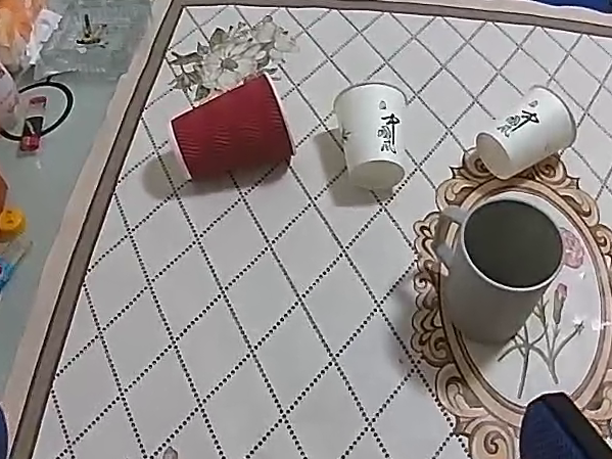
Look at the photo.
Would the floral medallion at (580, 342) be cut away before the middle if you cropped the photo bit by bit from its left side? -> No.
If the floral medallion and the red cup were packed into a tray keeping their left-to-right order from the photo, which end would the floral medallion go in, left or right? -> Right.
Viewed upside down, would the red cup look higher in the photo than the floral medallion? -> No.
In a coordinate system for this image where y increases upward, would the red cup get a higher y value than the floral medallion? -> Yes.
